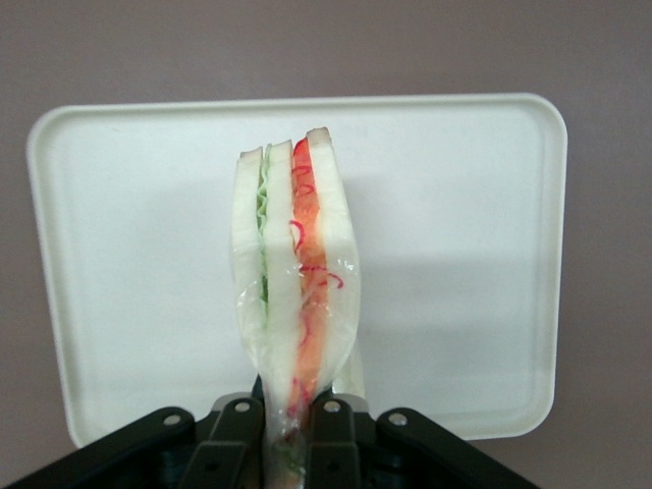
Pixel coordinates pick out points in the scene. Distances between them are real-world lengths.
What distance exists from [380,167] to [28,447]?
349 millimetres

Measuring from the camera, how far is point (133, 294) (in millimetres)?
296

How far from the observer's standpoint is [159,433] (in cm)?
10.3

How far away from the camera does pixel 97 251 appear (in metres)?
0.29

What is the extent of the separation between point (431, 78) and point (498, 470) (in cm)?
26.5

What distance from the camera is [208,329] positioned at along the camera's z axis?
30.3 centimetres

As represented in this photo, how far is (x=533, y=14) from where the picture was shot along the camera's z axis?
28.4 cm

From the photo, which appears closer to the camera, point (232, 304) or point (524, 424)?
point (232, 304)

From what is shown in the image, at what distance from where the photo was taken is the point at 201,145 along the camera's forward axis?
0.28 metres

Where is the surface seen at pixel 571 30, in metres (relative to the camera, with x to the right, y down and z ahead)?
(0.177, -0.161, 0.287)

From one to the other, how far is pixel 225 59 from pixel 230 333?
20.0 centimetres

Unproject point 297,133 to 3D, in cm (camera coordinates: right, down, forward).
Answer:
(-2.2, -8.4, 28.6)

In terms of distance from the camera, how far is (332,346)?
13.3 centimetres

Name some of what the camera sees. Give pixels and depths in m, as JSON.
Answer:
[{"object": "sandwich", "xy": [293, 275], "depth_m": 0.139}, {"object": "tray", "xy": [458, 224], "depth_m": 0.302}]

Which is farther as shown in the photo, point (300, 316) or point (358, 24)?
point (358, 24)

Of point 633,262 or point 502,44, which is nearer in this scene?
point 502,44

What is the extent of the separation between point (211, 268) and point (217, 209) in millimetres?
45

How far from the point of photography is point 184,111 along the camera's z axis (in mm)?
279
